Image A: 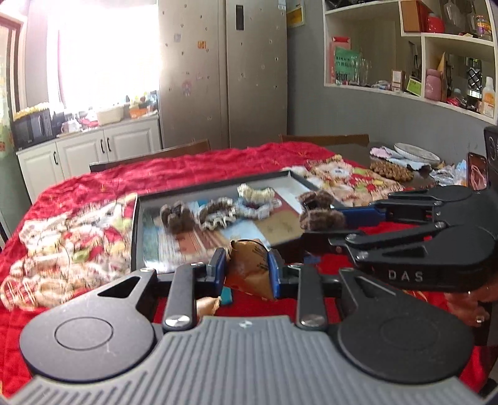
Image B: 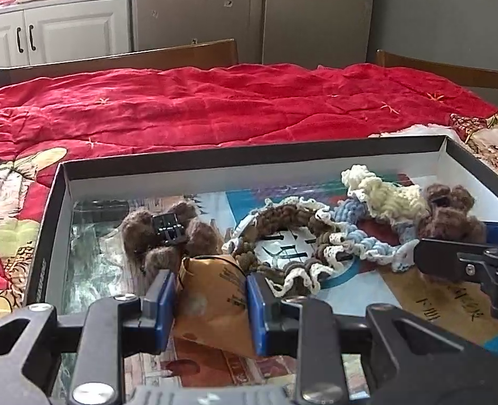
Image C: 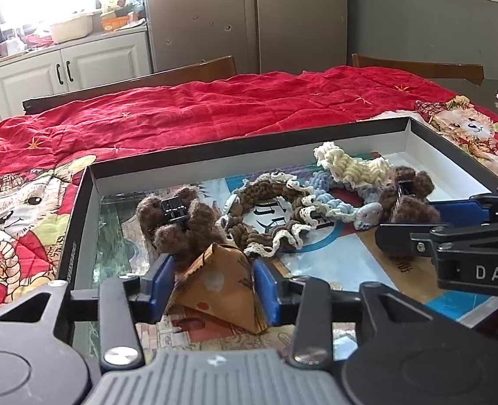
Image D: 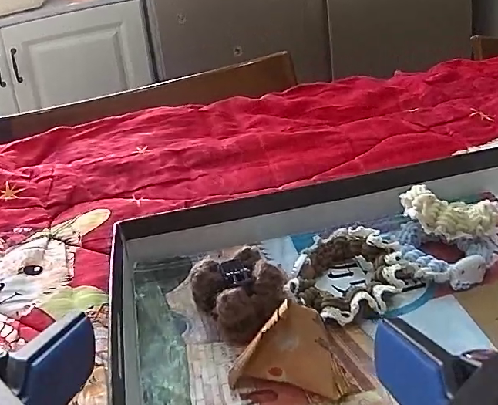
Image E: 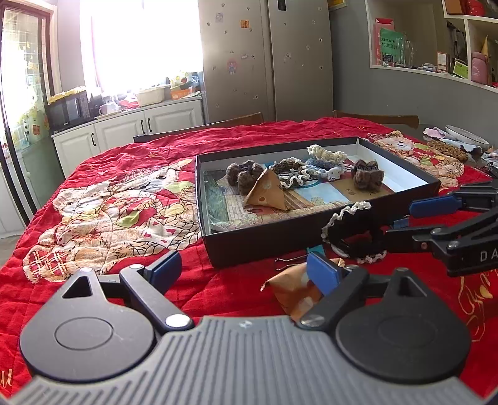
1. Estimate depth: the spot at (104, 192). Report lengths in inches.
14.5 inches
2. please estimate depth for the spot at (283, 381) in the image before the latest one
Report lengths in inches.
10.6 inches
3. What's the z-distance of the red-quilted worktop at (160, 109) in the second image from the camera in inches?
15.4 inches
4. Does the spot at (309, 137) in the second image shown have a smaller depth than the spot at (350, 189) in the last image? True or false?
False
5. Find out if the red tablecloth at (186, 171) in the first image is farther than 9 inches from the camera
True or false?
True
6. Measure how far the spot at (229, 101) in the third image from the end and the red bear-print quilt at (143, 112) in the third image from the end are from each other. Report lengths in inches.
4.7 inches
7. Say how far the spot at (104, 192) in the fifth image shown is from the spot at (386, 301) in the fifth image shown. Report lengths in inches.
17.1 inches
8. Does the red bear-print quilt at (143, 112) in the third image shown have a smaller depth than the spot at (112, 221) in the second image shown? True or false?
False
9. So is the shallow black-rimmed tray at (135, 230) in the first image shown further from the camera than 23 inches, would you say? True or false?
False
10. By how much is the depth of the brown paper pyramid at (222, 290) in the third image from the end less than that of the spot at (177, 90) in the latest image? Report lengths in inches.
60.9 inches
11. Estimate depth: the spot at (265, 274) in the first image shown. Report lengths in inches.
5.2 inches
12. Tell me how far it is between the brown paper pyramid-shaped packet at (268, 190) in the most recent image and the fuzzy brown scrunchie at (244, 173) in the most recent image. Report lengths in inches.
1.9 inches
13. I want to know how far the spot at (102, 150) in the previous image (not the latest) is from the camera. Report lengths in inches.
22.1 inches
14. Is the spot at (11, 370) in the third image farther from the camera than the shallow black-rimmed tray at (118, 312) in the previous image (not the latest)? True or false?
False
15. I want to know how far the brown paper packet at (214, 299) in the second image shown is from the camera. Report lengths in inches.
5.4 inches
